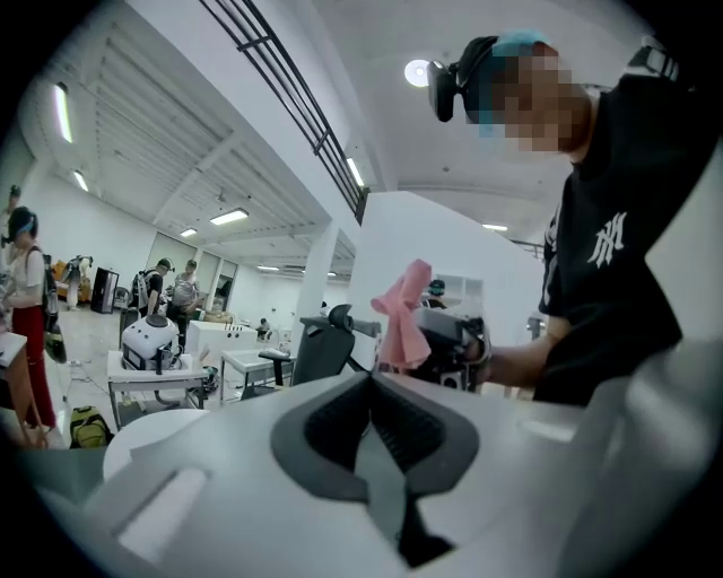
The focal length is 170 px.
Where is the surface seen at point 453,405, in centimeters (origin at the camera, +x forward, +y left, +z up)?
(6.7, -4.2, -5.7)

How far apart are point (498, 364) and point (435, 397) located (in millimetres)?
239

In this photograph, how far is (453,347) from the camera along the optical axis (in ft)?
0.55

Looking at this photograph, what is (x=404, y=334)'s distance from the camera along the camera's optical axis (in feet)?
0.45

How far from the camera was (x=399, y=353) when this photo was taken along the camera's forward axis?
14.1 centimetres

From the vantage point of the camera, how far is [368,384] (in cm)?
9.9

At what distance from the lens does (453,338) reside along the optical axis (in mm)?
158

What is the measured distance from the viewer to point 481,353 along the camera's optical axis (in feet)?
0.59

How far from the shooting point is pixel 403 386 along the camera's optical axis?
88 millimetres

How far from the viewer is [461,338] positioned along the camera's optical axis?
0.531 ft

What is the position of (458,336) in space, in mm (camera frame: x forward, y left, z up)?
(160, -95, -50)
